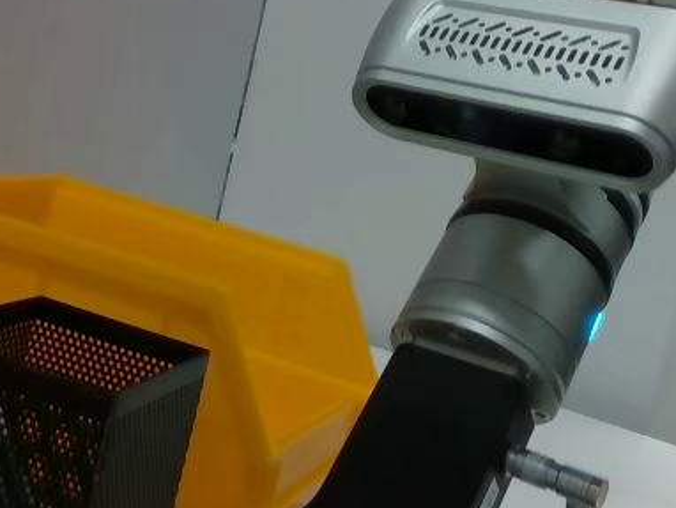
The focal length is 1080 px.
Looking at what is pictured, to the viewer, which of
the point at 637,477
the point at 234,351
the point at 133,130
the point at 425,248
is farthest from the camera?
the point at 425,248

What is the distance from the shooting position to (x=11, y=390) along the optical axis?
1.062ft

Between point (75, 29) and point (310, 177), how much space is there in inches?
11.20

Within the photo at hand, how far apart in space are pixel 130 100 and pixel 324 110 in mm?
199

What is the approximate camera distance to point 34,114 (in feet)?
2.265

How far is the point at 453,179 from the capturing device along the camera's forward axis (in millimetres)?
892

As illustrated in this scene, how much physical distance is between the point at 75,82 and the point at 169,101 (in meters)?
0.121

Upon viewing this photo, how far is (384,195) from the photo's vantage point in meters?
0.913

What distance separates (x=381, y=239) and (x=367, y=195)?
0.131 ft

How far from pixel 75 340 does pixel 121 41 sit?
16.03 inches

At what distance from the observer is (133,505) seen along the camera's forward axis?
13.77 inches

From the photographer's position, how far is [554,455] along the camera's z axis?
0.715 meters

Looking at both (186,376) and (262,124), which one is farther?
(262,124)

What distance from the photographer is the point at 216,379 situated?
43.7 centimetres

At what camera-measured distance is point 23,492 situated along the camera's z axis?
1.071 ft

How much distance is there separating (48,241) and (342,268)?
0.157m

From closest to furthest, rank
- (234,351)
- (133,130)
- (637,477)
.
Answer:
(234,351), (637,477), (133,130)

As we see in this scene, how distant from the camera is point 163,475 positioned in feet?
1.206

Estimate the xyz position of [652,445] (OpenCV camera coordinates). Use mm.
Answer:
(228, 138, 789)

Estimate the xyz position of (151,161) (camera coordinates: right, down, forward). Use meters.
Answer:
(-0.144, -0.071, 0.832)

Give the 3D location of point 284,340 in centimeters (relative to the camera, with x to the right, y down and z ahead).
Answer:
(-2.8, 4.5, 56.3)

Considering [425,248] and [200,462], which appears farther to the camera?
[425,248]
